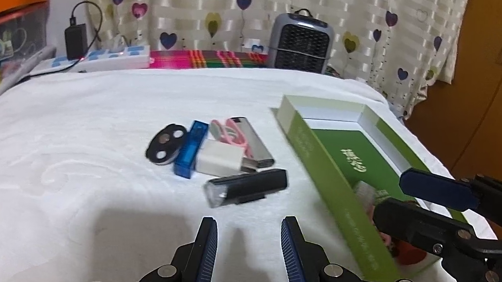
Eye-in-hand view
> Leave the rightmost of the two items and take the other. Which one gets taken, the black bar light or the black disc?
the black disc
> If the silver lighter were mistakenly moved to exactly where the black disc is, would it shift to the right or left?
left
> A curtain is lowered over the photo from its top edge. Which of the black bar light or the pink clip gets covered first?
the pink clip
